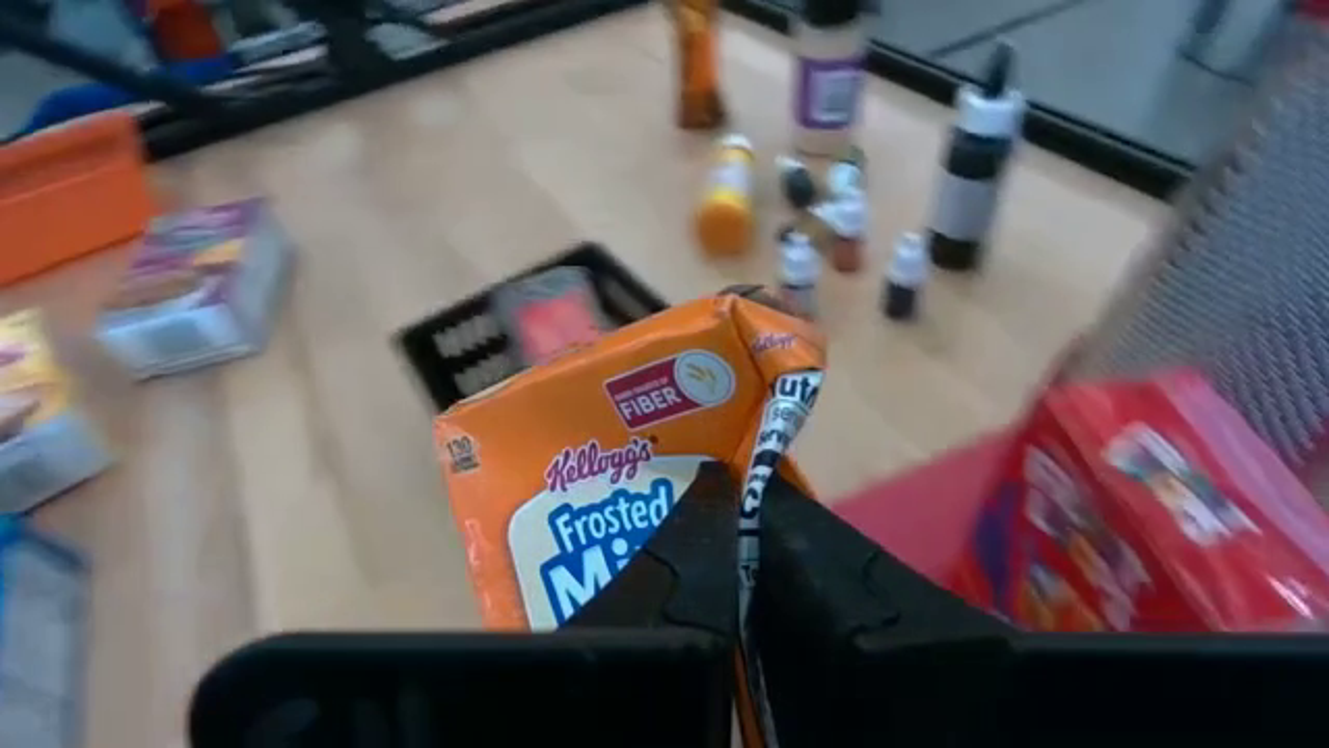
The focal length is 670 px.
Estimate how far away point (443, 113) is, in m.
0.63
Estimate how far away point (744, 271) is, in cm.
40.6
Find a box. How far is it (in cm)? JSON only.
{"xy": [192, 304], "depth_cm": 37.2}
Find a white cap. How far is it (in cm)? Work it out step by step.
Position in the image: (906, 271)
Edges: (907, 233), (907, 285)
Apparent span = 285 - 233 = 52 px
Real span ≈ 2.6 cm
Distance from the camera = focal length · real span / apparent span = 670 · 2.6 / 52 = 33.5 cm
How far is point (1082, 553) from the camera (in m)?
0.16
